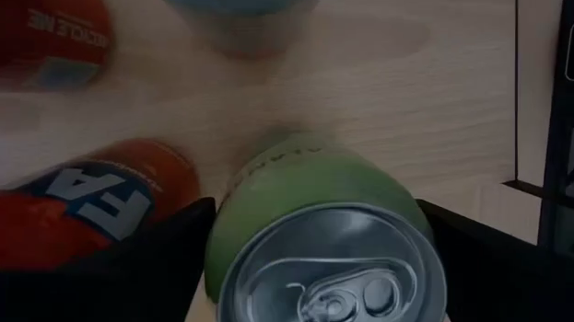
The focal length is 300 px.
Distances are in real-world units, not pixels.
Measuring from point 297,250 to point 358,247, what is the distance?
15mm

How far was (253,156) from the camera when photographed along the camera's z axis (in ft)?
0.61

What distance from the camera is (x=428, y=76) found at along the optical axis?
0.18 m

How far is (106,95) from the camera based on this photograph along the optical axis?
0.17 meters

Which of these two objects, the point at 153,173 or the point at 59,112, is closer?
the point at 153,173

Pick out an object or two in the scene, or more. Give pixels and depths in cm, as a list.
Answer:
- light green can [322,242]: 7.4 cm

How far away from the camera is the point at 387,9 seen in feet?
0.57

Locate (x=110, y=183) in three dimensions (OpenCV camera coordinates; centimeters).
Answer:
(-5.9, 0.8, 10.0)

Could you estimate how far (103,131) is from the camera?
17.5 centimetres

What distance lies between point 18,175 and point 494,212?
350 mm

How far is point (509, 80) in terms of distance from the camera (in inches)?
7.44

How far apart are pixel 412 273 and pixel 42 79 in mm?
156

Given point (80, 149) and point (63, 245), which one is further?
point (80, 149)

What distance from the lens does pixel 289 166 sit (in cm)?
8.7

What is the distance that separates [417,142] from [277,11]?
15.1 centimetres

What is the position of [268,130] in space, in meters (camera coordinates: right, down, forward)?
(-0.011, -0.019, 0.184)

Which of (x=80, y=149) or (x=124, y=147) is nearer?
(x=124, y=147)

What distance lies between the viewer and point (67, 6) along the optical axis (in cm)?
12.0
